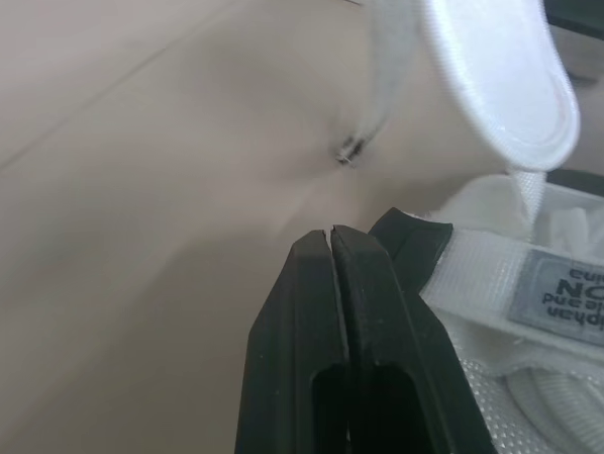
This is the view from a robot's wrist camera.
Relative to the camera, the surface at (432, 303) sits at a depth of 88 mm.
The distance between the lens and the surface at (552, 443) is 84 mm.
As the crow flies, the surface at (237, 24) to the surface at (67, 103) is 101 mm.
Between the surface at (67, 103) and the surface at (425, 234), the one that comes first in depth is the surface at (425, 234).
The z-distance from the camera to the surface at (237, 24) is 210 mm.
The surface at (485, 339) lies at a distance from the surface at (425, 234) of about 27 mm.
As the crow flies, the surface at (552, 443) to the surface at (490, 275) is 37 mm.
